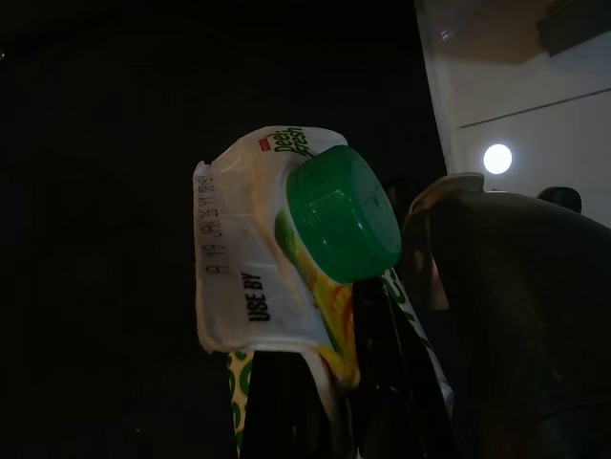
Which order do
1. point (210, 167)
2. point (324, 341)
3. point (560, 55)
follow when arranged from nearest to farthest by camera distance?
point (324, 341), point (210, 167), point (560, 55)

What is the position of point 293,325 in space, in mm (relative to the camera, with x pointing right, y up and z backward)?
(-2, -16, -62)

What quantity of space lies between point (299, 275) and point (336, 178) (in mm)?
18

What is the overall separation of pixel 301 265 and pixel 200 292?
0.018 meters

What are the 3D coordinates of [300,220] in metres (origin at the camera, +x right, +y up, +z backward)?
(-0.002, 0.001, -0.069)

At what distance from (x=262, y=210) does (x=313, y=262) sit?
1.5 centimetres

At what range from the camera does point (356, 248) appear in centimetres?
6.7

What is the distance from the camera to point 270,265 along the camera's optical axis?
6.8 centimetres

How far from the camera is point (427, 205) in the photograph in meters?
0.298

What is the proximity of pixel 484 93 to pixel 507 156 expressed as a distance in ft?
0.322

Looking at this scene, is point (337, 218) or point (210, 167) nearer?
point (337, 218)

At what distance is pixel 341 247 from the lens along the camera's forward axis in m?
0.067

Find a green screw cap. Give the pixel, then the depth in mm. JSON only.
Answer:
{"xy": [342, 216], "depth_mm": 65}

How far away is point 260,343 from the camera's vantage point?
0.061m

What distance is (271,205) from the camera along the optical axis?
0.246 feet

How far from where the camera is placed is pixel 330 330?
6.5 centimetres

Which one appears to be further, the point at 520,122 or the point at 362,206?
the point at 520,122

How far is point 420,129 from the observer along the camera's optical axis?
557mm
